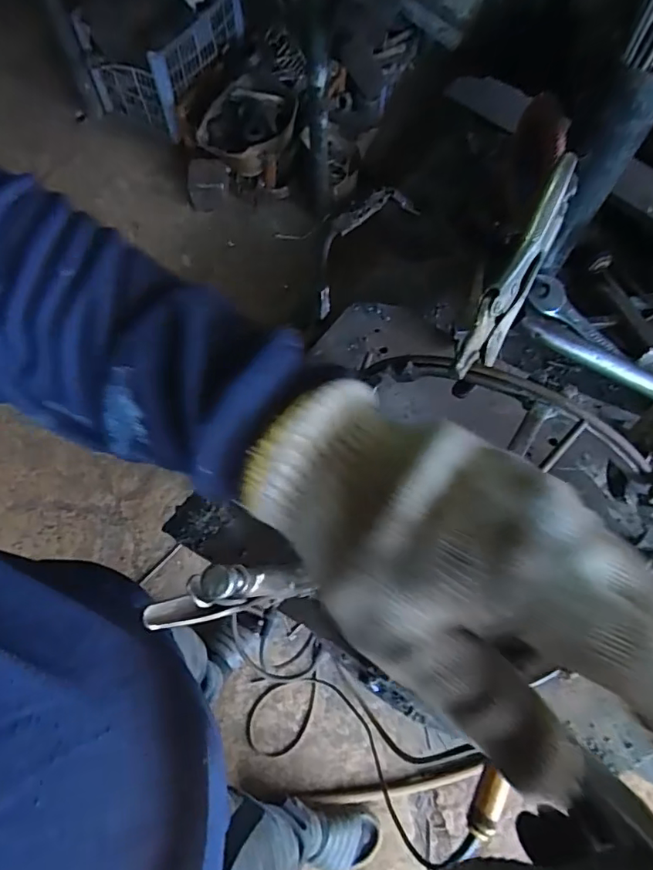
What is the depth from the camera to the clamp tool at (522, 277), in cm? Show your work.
Edges: (572, 153), (462, 379)
Physical size across the view ~ 16.6 cm
Size in pixels = sqrt((572 - 462)**2 + (379 - 153)**2) = 251 px
Focal length ~ 520 px
Depth = focal length * physical size / size in pixels = 520 * 16.6 / 251 = 34.4 cm
